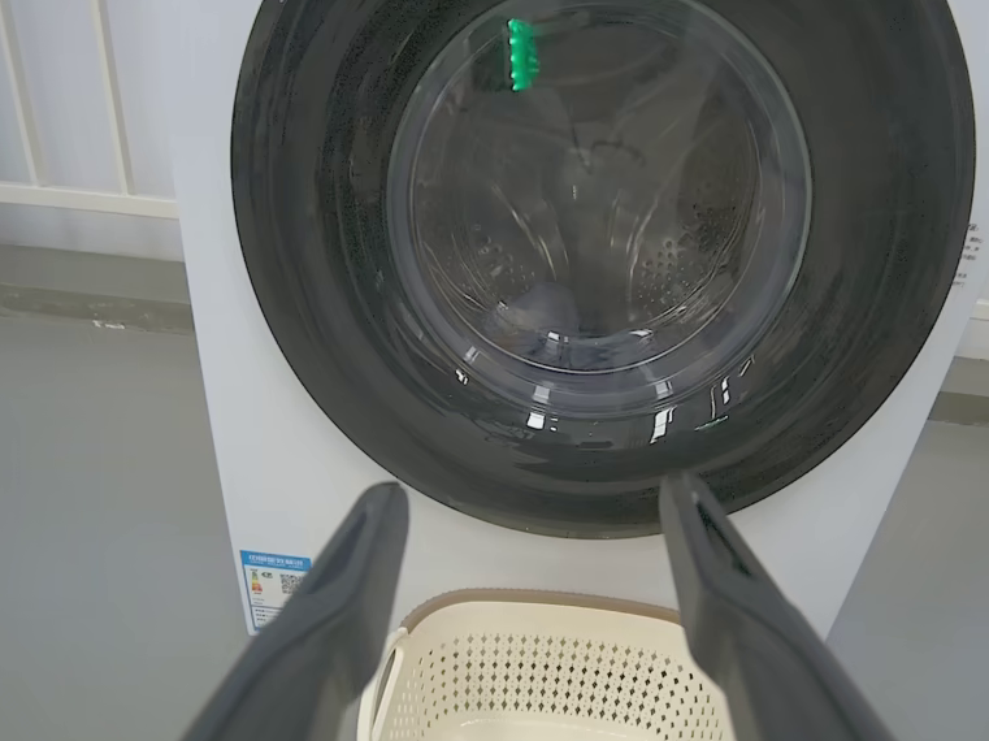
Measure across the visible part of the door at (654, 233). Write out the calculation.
Physical size ≈ 47.1 cm
Edges: (238, 233), (966, 233)
Apparent size = 966 − 238 = 728 px
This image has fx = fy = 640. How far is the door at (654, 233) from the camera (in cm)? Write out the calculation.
Depth = focal length × physical size ÷ apparent size = 640 × 47.1 ÷ 728 = 41.4 cm
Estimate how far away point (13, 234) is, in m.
1.19
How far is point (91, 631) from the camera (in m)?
0.63
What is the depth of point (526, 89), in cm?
42.5
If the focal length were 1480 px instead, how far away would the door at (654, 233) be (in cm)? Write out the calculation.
Depth = focal length × physical size ÷ apparent size = 1480 × 47.1 ÷ 728 = 95.8 cm
